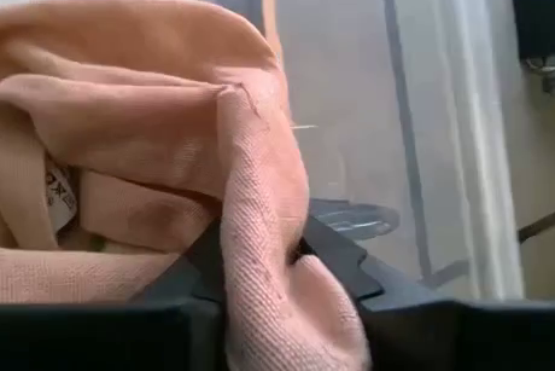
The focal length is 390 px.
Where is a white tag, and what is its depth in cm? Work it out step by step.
Location: (62, 201)
Endpoints: (55, 165), (65, 225)
Span in pixels = √((65 − 55)² + (225 − 165)²) = 61 px
Real span ≈ 1.6 cm
Distance from the camera = focal length × real span / span in pixels = 390 × 1.6 / 61 = 10.2 cm
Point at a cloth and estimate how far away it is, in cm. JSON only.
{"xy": [127, 86], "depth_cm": 9.8}
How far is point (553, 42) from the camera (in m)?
1.930
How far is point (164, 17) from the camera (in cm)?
10.7
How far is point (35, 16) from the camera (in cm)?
10.1
